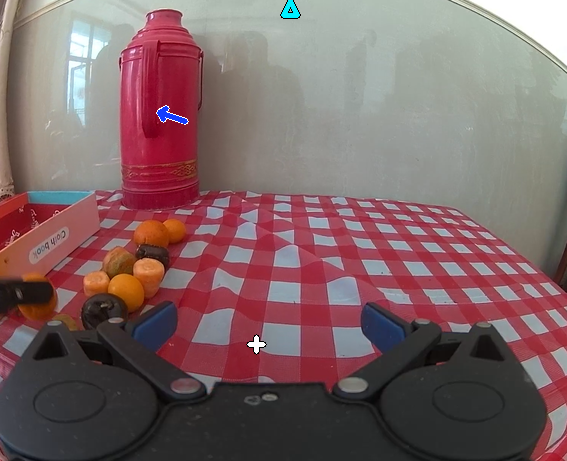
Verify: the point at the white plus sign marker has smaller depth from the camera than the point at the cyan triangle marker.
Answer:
yes
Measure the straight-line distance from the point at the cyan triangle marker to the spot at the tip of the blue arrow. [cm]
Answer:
Best guess: 35.5 cm.
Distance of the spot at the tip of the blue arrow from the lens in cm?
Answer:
Close to 38.7 cm.
